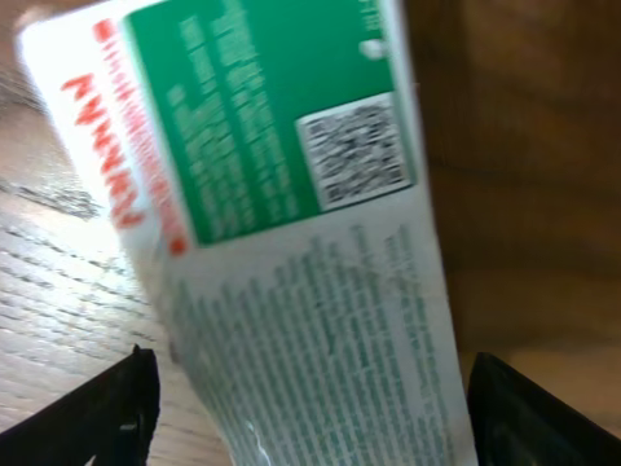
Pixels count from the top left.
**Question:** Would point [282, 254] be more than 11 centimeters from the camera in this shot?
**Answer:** no

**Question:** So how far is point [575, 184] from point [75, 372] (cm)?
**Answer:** around 12.7 centimeters

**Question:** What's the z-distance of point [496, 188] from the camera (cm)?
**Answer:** around 8.9 centimeters

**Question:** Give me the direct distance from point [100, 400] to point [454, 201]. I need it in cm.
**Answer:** around 7.8 centimeters

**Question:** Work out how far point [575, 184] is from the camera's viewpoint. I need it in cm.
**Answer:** around 8.9 centimeters

